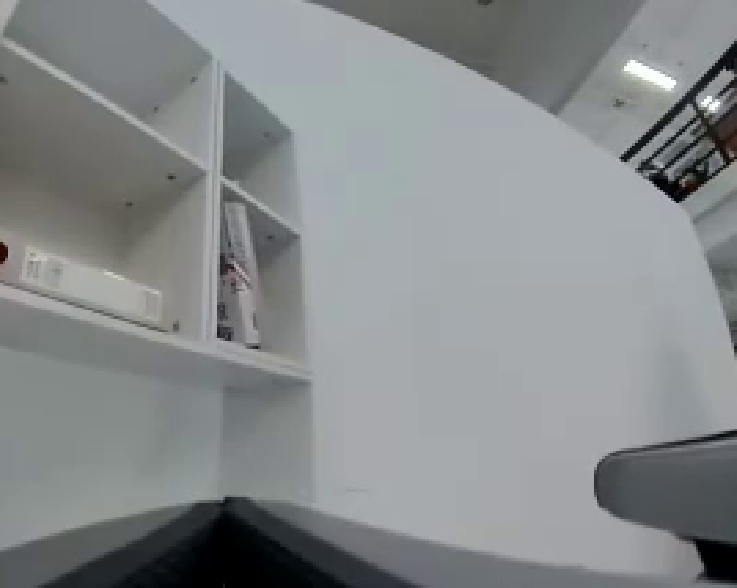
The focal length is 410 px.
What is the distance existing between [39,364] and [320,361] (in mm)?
687

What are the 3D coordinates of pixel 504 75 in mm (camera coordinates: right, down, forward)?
(2096, -3093, 5916)

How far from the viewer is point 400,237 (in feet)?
3.632

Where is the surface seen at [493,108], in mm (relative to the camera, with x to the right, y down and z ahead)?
(539, -747, 1711)

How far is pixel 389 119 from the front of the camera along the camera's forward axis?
1.379 m

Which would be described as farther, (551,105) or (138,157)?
(551,105)

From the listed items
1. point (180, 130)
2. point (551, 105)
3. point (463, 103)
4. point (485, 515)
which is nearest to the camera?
point (180, 130)

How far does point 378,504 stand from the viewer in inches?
31.10

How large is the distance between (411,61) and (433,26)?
413.0 cm

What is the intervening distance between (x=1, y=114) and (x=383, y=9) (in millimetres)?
5308

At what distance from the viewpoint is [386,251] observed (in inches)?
41.76

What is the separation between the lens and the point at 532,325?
1.184 metres

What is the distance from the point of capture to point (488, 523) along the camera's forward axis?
898mm

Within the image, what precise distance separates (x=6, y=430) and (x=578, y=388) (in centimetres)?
150.1

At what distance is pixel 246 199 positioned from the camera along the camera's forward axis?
2.437ft

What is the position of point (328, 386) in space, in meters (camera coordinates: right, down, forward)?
(-0.075, 0.186, 0.834)

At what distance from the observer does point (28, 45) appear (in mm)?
575

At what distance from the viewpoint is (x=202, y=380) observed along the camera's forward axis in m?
0.728

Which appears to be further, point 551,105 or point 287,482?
point 551,105

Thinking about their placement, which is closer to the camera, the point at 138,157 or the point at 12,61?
the point at 12,61

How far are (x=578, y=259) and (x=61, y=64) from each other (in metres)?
1.570

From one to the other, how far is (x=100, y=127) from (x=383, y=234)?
28.51 inches

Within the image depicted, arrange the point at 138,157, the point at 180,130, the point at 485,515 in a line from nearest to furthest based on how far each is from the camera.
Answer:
the point at 138,157 → the point at 180,130 → the point at 485,515
